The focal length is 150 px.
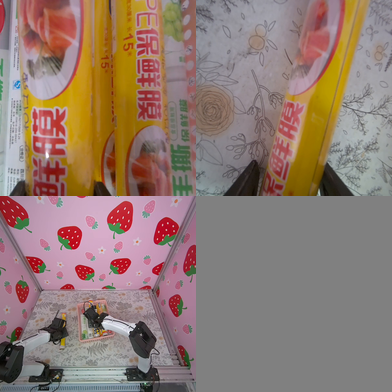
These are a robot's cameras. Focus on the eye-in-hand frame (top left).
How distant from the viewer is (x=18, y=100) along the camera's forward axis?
0.432 feet

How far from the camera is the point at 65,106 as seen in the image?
0.071 meters

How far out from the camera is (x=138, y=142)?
0.397 ft

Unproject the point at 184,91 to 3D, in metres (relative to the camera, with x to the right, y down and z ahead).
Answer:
(0.075, -0.005, 0.165)

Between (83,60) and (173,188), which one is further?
(173,188)

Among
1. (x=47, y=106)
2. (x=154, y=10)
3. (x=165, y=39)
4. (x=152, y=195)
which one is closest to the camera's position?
(x=47, y=106)

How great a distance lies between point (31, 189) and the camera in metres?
0.069

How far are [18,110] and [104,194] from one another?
0.333 feet

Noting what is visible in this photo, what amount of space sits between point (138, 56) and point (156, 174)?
0.081 meters

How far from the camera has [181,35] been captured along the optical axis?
6.87 inches

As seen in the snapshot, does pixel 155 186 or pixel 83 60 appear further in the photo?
pixel 155 186

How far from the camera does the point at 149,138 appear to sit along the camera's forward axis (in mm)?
121

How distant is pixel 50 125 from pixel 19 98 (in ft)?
0.269

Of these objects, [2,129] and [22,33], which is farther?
[2,129]

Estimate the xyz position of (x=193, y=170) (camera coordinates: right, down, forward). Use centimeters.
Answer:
(8.0, 6.0, 15.5)

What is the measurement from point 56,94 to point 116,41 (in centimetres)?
8.9

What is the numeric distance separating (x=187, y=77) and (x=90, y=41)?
0.403 feet

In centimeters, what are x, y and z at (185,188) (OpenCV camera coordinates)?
(7.1, 7.3, 14.9)

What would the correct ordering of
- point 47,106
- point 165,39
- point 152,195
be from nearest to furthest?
point 47,106 → point 152,195 → point 165,39

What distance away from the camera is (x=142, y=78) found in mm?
128

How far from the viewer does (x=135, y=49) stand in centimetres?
13.1

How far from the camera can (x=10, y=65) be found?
0.141 meters

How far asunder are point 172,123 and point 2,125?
0.162 metres
